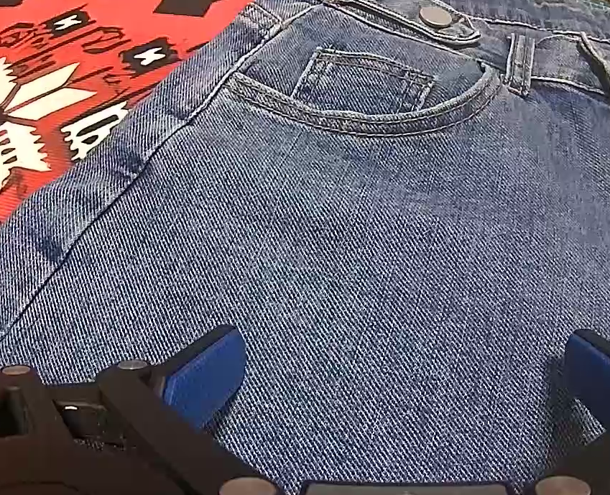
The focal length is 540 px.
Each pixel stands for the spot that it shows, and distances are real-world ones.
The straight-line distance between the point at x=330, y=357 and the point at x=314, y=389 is 0.011 m.
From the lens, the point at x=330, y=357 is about 0.160 m away.
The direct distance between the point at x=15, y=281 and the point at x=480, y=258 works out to 0.165 m.
